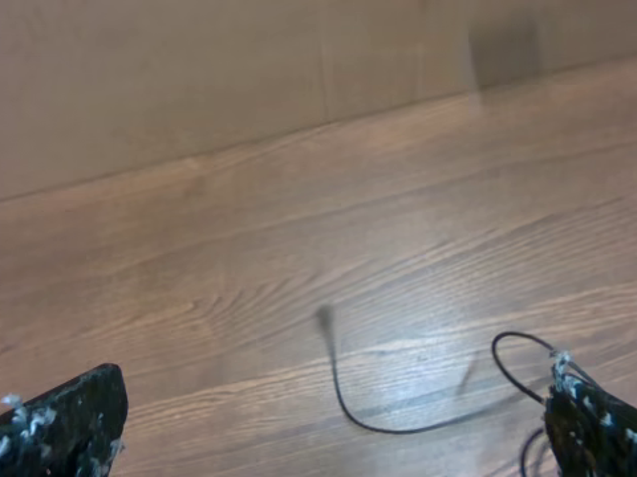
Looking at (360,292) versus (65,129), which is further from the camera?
(65,129)

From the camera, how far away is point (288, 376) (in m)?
0.554

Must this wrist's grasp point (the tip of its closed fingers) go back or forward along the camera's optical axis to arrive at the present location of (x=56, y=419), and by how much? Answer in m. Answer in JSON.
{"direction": "back", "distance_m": 0.020}

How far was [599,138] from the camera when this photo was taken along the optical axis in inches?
25.71

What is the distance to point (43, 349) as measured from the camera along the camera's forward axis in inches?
24.10

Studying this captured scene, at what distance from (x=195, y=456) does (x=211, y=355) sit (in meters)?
0.120

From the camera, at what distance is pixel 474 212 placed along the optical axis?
62.3 cm

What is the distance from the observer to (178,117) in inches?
25.88

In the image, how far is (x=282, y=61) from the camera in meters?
0.606

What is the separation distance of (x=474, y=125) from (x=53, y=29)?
1.938 feet

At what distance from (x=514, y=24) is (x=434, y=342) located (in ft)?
1.577

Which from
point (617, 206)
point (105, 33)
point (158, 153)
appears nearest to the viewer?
point (105, 33)

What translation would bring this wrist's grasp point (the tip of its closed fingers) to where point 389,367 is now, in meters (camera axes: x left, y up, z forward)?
(-0.086, -0.130, 0.448)

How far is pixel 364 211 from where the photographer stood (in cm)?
64.7

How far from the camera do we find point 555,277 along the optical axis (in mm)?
566

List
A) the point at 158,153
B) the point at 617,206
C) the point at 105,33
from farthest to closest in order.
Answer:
the point at 158,153
the point at 617,206
the point at 105,33

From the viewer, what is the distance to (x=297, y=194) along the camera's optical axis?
0.674 meters

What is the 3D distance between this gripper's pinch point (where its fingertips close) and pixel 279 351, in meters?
0.491

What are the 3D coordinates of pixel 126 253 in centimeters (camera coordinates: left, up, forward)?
(28.7, -2.3, 66.3)

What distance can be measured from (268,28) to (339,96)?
6.40 inches

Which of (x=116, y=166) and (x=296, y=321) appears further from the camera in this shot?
(x=116, y=166)

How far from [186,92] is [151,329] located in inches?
13.21

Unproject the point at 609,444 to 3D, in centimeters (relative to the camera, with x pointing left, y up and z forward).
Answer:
(-5.1, -3.6, 7.2)

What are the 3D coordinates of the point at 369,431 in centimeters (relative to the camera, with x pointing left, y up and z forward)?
(-6.2, -23.2, 51.4)

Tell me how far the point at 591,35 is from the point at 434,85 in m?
0.262

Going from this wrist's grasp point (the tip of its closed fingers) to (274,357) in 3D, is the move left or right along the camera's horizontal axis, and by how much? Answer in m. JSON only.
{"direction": "left", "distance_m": 0.062}

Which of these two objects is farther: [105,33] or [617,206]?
[617,206]
